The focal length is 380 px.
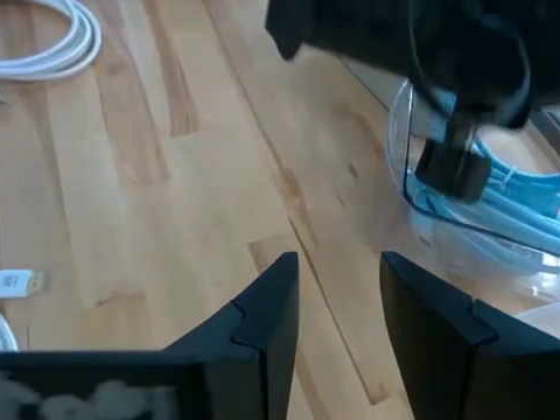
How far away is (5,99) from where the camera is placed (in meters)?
0.368

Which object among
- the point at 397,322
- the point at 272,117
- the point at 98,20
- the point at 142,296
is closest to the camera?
the point at 397,322

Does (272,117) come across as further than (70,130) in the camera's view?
Yes

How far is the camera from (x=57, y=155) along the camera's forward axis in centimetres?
34.8

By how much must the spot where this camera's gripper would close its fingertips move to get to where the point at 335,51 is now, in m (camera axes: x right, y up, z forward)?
(0.011, 0.104, 0.097)

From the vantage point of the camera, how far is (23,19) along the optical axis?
421mm

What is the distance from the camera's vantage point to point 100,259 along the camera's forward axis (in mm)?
308

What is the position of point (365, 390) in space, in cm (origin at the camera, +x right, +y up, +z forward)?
(6.6, -13.7, 28.5)

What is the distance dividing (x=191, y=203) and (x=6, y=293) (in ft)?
0.474

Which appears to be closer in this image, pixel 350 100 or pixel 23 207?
pixel 23 207

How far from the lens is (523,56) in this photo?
17.0 cm

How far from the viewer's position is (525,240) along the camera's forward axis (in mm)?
253

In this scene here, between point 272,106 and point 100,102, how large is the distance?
0.552 ft

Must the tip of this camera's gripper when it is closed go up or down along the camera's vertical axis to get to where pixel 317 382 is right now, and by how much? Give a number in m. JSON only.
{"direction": "down", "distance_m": 0.111}

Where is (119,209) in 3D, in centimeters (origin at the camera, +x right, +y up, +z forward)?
(-13.4, 0.0, 33.1)

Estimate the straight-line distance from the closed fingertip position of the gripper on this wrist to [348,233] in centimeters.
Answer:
24.4

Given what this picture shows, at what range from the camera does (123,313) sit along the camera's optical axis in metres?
0.291

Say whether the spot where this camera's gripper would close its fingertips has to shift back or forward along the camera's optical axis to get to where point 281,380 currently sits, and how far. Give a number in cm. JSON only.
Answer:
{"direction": "back", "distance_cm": 3.1}

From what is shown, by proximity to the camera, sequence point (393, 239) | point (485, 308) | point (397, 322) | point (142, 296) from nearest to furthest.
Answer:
point (485, 308) → point (397, 322) → point (142, 296) → point (393, 239)

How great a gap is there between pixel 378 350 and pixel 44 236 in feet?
0.913

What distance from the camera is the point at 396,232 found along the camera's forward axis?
356mm

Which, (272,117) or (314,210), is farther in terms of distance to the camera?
(272,117)

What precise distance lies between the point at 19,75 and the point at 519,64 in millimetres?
411

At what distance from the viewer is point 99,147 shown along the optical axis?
0.358 m

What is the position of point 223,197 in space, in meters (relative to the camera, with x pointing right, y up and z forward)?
(-0.050, 0.011, 0.350)

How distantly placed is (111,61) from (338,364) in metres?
0.373

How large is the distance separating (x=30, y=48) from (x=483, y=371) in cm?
48.4
